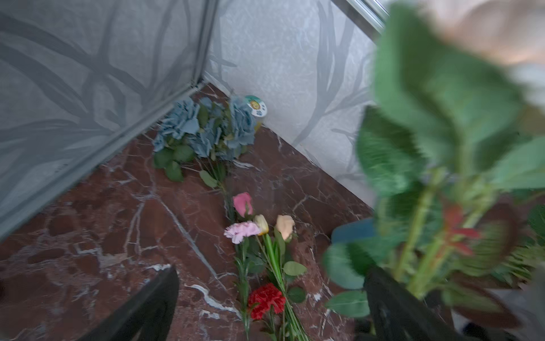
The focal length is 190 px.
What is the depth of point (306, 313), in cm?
43.6
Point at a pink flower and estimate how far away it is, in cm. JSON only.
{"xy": [241, 230], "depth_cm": 37.7}
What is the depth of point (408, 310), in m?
0.066
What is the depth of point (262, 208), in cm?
50.3
